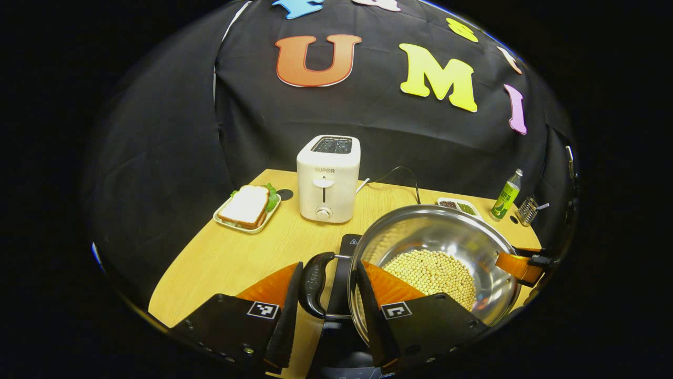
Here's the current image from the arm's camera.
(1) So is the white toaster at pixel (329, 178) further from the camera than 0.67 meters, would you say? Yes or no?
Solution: no
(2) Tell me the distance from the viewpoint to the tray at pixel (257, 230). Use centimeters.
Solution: I'd say 29.1 centimeters.
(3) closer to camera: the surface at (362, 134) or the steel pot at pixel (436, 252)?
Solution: the steel pot at pixel (436, 252)
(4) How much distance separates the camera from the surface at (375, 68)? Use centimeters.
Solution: About 40.0 centimeters.
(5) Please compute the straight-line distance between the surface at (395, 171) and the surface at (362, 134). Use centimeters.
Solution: 18.9 centimeters or so.
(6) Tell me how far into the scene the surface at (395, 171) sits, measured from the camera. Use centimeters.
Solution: It's 56.7 centimeters away.
